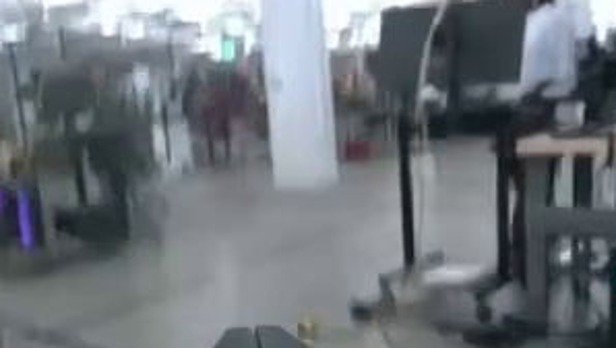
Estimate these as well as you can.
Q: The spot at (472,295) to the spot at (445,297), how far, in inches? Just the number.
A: 6.2
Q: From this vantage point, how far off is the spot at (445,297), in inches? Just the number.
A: 137.0
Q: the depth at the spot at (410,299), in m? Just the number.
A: 3.524
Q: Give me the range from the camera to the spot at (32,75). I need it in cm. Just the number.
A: 525.5
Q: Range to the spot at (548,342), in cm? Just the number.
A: 293.7
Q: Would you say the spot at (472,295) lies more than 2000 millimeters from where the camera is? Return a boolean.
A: True
